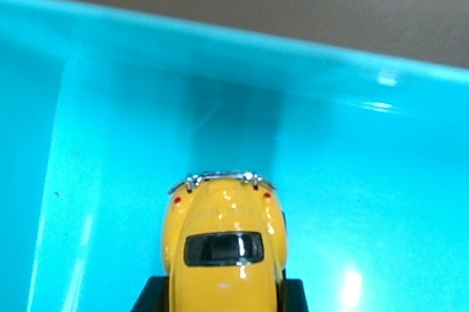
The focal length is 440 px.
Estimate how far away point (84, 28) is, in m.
0.180
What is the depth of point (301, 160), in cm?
25.0
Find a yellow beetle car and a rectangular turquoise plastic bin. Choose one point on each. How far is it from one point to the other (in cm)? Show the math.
Yellow beetle car: at (224, 233), depth ≈ 14.8 cm
Rectangular turquoise plastic bin: at (451, 196), depth ≈ 24.6 cm
Difference across the image ≈ 11.9 cm
Depth difference = 24.6 − 14.8 = 9.8 cm
Total distance = √(difference across the image² + depth difference²) = √(11.9² + 9.8²) = 15.4 cm
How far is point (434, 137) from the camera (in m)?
0.245
